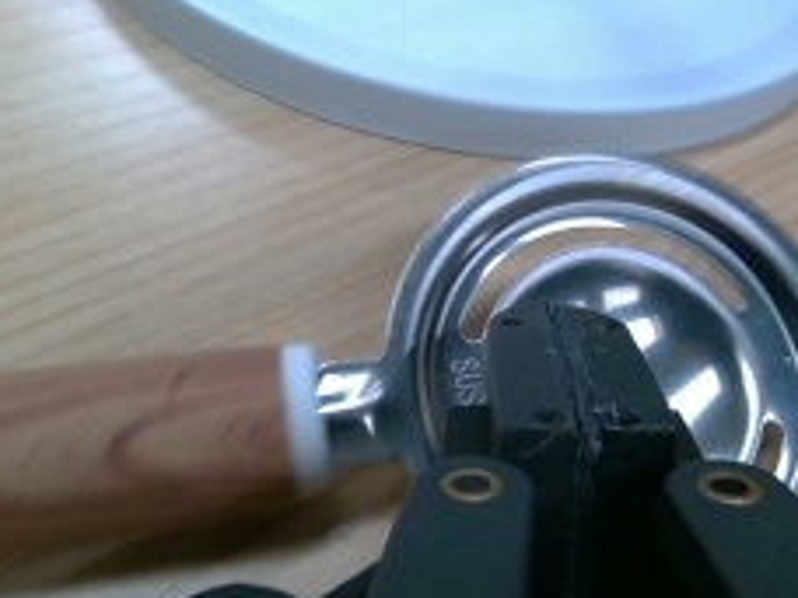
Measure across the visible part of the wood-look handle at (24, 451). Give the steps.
Real span ≈ 2.0 cm
Edges: (16, 376), (34, 540)
Apparent span = √((34 − 16)² + (540 − 376)²) = 165 px
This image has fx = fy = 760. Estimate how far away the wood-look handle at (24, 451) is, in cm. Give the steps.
Depth = focal length × real span / apparent span = 760 × 2.0 / 165 = 9.2 cm
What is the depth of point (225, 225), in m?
0.131
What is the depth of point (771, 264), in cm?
11.1
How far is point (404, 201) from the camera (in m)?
0.140
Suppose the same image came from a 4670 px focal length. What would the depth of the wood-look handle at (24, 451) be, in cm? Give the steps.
Depth = focal length × real span / apparent span = 4670 × 2.0 / 165 = 56.6 cm
